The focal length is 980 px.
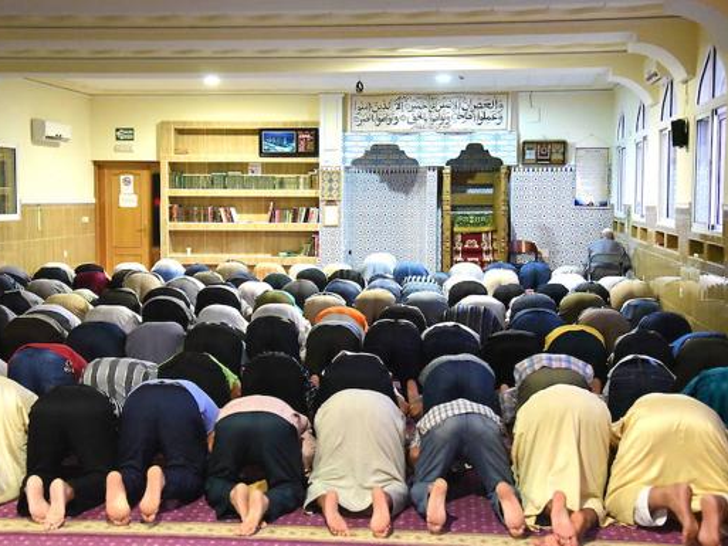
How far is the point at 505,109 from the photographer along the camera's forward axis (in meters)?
13.9

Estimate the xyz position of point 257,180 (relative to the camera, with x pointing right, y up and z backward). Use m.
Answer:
(-1.57, 1.36, -14.39)

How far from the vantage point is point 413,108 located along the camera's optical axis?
14.0 m

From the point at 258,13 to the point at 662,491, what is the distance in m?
4.93

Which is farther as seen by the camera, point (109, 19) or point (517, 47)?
point (517, 47)

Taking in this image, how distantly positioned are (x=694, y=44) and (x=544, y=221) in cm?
556

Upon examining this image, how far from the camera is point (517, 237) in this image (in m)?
14.0

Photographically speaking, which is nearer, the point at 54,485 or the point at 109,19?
the point at 54,485

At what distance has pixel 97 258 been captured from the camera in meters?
14.9

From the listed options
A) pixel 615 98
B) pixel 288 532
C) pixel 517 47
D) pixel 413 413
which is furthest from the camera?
pixel 615 98

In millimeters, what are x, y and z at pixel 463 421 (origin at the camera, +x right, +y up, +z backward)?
(473, -711, -4689)

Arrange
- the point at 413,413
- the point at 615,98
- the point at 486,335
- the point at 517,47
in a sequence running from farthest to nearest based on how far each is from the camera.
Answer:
the point at 615,98 → the point at 517,47 → the point at 486,335 → the point at 413,413

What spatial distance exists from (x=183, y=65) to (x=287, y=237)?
4576 mm

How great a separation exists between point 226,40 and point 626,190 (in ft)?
20.1

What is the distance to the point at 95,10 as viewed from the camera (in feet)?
24.9

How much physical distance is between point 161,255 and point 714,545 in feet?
37.9

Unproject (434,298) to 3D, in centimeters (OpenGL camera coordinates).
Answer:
(61, -22, -851)

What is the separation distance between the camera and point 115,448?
15.8 feet

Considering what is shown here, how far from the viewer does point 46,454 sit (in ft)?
15.4

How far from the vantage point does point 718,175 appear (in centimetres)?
796

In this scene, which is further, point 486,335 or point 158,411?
point 486,335

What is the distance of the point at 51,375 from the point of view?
5634mm

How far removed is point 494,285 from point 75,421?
648cm
